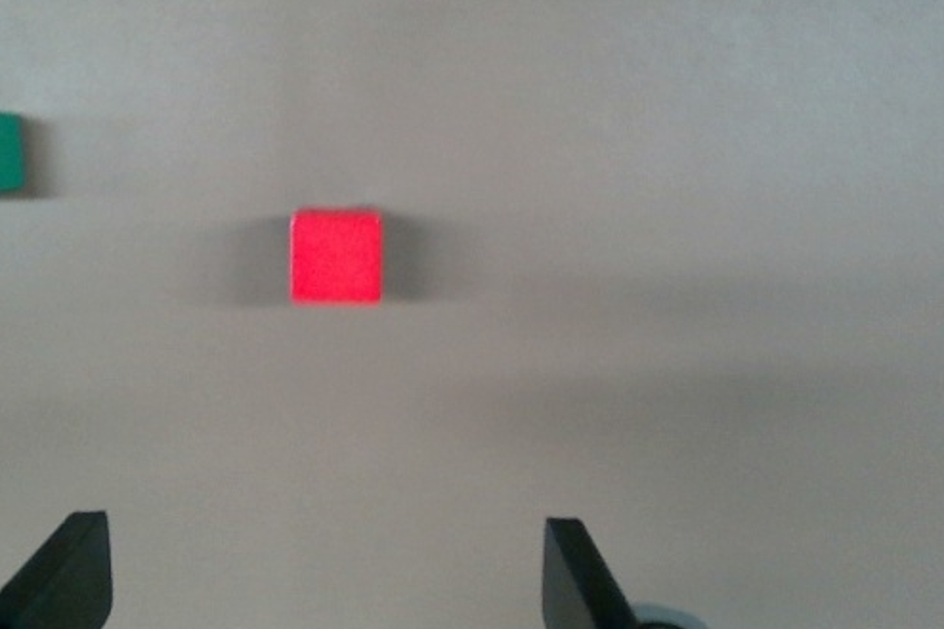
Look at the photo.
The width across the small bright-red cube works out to 54 mm.
